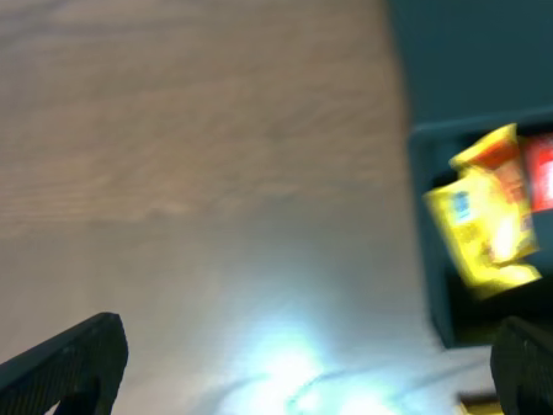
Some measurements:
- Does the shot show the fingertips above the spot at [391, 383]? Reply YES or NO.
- YES
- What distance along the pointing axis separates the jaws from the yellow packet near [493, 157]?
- 9.8 in
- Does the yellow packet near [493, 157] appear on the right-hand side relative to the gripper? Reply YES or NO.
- YES
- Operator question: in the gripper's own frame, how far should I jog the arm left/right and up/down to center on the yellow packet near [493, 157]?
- right 6.3 in and down 1.9 in
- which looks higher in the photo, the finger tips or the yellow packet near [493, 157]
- the yellow packet near [493, 157]
